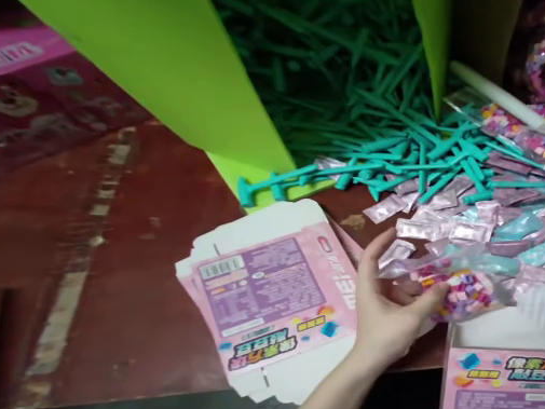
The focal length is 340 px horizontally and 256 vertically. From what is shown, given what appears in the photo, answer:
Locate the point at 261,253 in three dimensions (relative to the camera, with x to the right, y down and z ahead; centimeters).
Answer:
(-1.5, 7.6, 45.0)

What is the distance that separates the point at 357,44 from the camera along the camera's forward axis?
1.670 feet

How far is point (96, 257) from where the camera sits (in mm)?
560

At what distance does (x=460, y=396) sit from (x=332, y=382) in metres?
0.13

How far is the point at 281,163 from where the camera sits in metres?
0.50

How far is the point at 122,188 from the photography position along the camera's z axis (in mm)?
617

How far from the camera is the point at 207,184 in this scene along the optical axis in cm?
57.5

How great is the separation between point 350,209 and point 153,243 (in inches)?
9.69

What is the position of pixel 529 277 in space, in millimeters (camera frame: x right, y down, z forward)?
(262, 97, 302)

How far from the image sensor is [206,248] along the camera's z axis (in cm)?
49.2

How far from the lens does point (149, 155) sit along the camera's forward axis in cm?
64.6

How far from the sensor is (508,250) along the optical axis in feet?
1.07

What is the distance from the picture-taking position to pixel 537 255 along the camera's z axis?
0.31m

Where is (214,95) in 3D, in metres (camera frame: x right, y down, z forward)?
(-0.044, -0.135, 0.436)
